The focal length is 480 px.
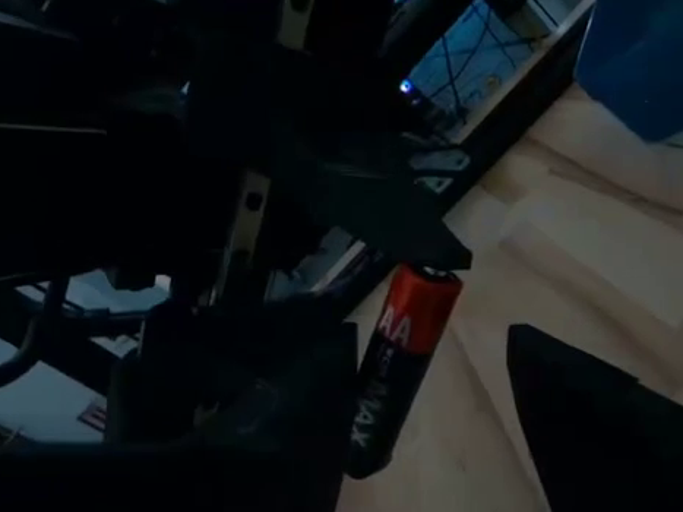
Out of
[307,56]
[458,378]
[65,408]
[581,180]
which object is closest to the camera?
[307,56]

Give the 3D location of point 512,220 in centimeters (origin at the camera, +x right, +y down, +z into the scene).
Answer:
(13.9, -2.9, 37.3)

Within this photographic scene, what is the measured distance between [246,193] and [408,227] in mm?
65

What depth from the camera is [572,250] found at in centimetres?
28.7

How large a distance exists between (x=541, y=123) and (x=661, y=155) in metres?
0.186

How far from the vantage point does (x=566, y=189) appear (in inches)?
13.23

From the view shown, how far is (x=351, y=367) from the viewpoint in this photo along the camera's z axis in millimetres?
78

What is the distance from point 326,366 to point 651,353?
184 mm

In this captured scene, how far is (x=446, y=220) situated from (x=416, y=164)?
83 mm

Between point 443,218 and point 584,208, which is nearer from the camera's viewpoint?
point 584,208

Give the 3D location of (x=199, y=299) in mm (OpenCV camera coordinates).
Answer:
(-49, 15, 171)

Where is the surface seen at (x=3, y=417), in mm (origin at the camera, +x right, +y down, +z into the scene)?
(-2506, 1208, 3798)

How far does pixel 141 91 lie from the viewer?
0.151 metres

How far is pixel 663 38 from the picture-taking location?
0.768 ft

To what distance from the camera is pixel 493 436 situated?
243mm

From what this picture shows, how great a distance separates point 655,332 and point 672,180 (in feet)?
0.346

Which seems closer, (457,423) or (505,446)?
(505,446)

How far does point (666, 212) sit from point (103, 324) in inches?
20.78

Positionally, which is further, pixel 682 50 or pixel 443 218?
pixel 443 218

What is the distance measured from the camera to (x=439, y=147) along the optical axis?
53.0 centimetres

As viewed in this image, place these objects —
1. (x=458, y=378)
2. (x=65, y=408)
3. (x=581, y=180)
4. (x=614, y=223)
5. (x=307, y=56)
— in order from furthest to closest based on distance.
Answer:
1. (x=65, y=408)
2. (x=581, y=180)
3. (x=458, y=378)
4. (x=614, y=223)
5. (x=307, y=56)

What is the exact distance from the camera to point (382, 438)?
0.103 metres

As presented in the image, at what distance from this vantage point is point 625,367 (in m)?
0.203
